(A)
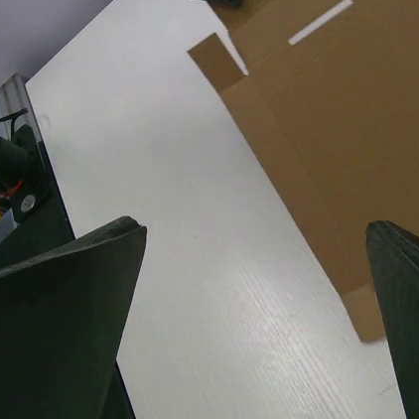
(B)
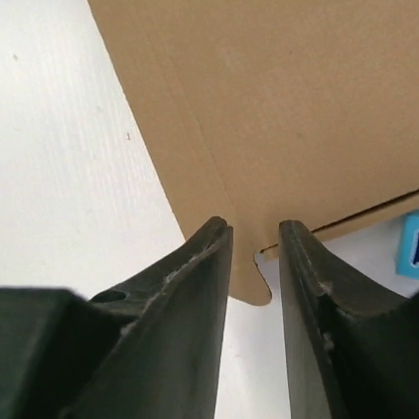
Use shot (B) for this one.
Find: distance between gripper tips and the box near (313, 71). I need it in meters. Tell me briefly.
About 0.070 m.
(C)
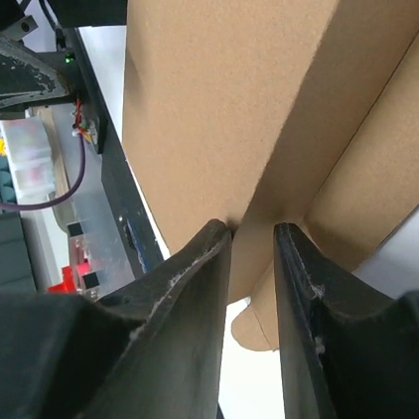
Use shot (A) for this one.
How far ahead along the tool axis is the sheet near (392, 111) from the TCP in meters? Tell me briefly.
About 0.116 m, forward only.
